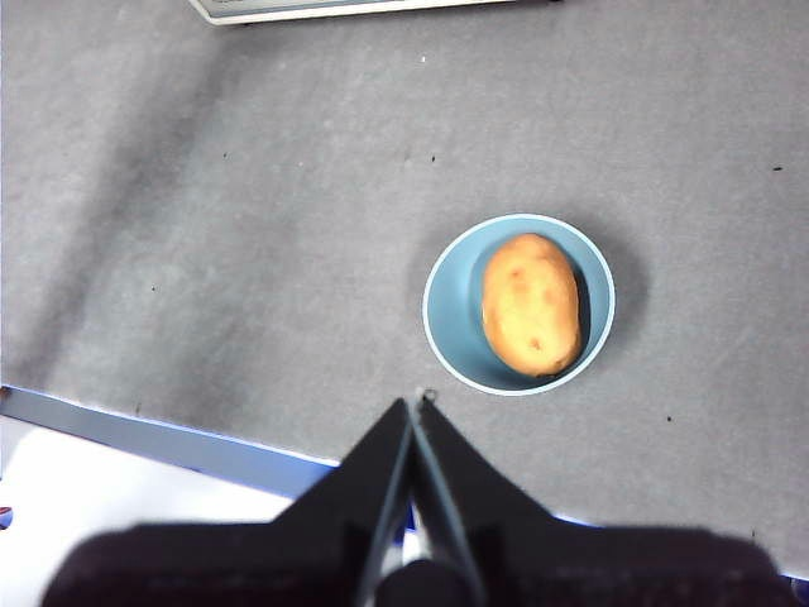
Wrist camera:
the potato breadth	0.06m.
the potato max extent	0.09m.
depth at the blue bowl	0.40m.
